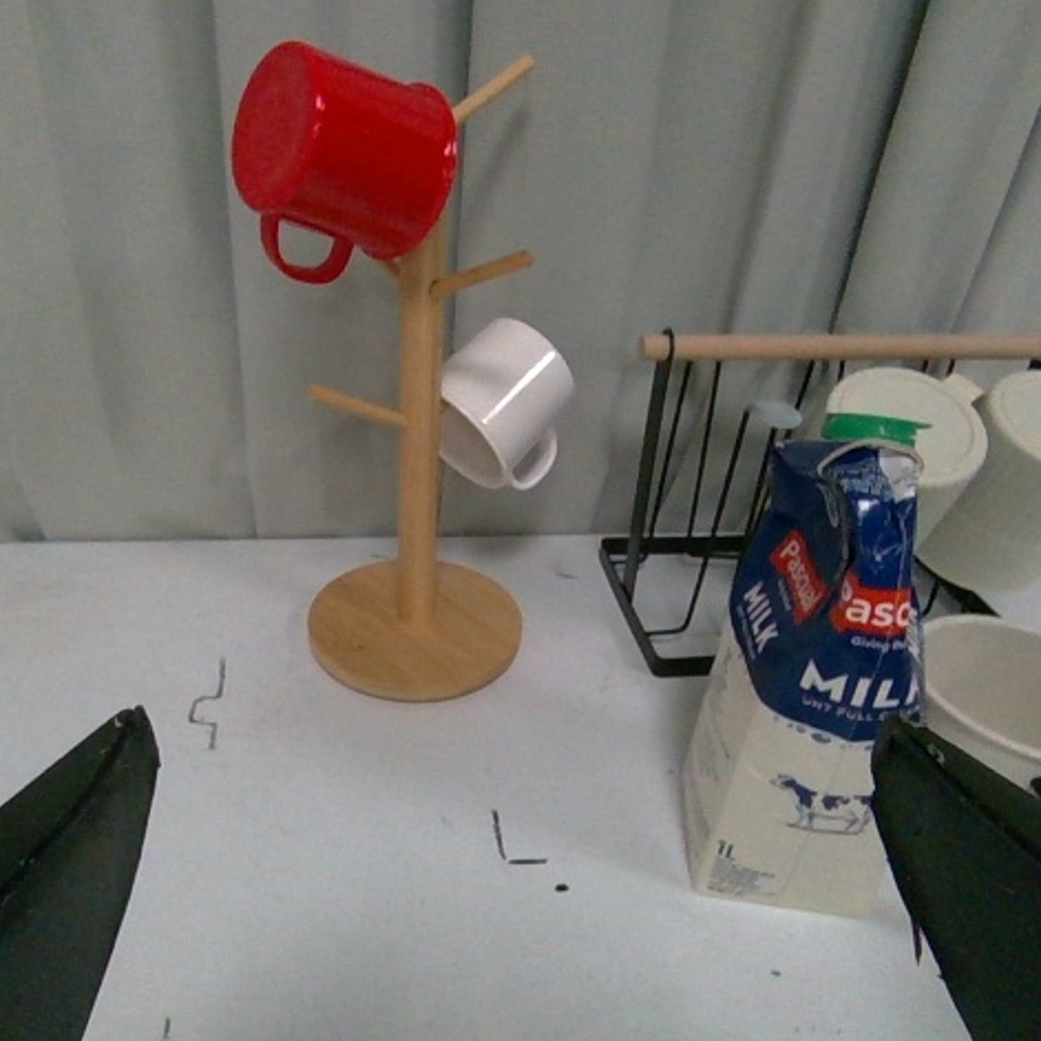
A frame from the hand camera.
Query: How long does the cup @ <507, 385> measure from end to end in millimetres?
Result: ~91 millimeters
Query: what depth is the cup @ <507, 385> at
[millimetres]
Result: ~456 millimeters
